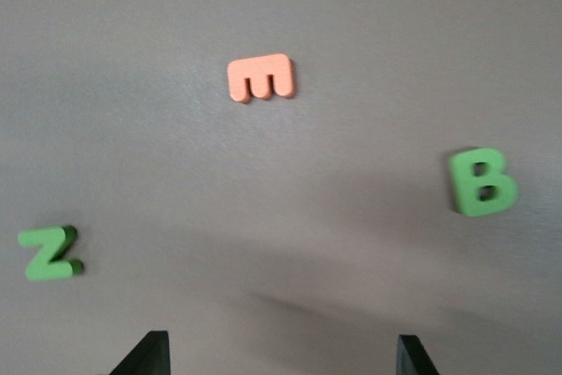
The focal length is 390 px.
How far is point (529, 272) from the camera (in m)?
0.190
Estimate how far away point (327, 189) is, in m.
0.201
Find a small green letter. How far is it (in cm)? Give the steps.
Pixel: (483, 191)
Opposite edges: (478, 149), (490, 213)
Span in the image = sqrt((490 - 478)^2 + (213 - 149)^2) = 65 px
Real span: about 3.1 cm
Depth = focal length * real span / span in the image = 390 * 3.1 / 65 = 18.6 cm
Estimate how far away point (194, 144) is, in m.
0.209
